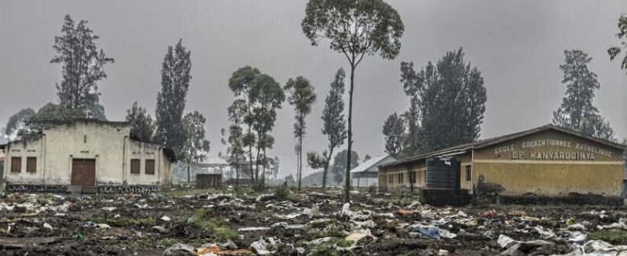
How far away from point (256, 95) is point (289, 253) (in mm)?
46737

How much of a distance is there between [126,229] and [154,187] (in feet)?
79.7

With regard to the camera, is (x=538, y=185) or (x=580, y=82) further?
(x=580, y=82)

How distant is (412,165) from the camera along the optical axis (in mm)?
42350

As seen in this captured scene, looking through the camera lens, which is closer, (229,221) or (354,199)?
(229,221)

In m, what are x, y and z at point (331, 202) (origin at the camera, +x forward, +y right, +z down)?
(28.05, 0.90, 3.63)

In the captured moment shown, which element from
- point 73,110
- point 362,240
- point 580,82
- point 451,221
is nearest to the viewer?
point 362,240

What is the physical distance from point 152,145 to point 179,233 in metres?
26.3

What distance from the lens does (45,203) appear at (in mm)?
23733

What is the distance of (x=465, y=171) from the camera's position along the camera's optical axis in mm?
31289

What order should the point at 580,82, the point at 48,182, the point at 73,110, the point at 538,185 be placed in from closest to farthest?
the point at 538,185, the point at 48,182, the point at 73,110, the point at 580,82

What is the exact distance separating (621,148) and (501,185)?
701cm

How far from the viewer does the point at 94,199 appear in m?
27.7

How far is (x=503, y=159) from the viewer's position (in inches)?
1156

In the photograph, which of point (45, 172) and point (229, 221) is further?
point (45, 172)

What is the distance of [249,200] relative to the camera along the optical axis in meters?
27.7

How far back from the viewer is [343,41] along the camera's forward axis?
32318 mm

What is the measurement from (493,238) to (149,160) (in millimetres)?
29783

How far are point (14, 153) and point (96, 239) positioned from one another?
2838 cm

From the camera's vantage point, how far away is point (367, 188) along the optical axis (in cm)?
5857

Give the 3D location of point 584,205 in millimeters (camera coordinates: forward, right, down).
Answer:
(28499, 13611, 3890)

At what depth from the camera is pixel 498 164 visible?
29.3 meters

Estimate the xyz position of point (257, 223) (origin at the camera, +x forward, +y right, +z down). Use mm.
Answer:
(16999, -1637, 2824)
